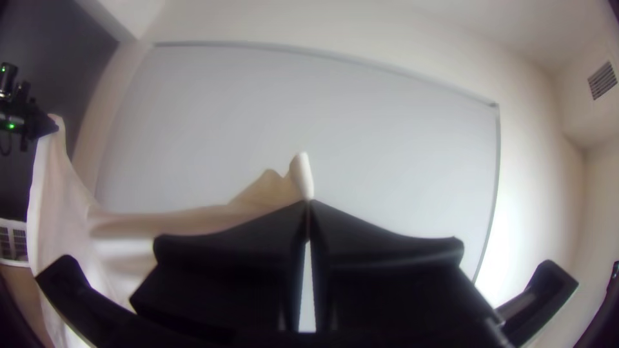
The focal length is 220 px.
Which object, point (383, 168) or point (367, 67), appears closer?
point (383, 168)

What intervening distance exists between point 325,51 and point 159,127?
0.791 meters

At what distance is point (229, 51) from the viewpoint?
2.871ft

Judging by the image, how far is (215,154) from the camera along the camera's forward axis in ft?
2.491

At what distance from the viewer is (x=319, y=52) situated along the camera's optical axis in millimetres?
815

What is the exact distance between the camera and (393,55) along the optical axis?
782 mm

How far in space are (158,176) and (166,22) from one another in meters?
1.007

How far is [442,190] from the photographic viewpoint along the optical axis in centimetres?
64.4

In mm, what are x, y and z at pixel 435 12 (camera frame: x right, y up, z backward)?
(607, 656, -796)

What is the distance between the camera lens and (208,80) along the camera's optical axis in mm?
849

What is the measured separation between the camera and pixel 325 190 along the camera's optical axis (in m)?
0.689

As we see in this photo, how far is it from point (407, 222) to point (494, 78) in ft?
2.526

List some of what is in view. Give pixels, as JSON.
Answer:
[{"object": "shirt", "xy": [258, 193]}]

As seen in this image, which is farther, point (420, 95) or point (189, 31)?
point (189, 31)

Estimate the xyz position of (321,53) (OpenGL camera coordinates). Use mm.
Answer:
(44, 371, -813)

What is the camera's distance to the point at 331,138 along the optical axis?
72.8 cm

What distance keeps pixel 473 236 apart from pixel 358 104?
64.8 centimetres

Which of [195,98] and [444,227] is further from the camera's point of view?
[195,98]
